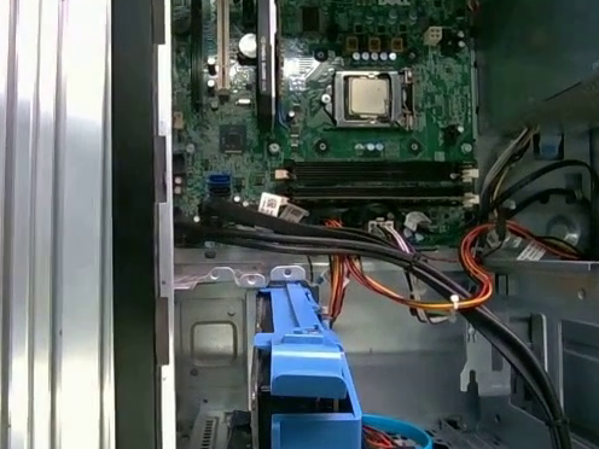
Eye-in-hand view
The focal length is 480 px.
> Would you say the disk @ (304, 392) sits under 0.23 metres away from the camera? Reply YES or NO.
YES
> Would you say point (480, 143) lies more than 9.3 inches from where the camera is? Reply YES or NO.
YES
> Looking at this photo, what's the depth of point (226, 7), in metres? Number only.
0.377
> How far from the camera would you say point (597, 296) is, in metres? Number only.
0.266
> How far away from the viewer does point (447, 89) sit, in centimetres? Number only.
40.3
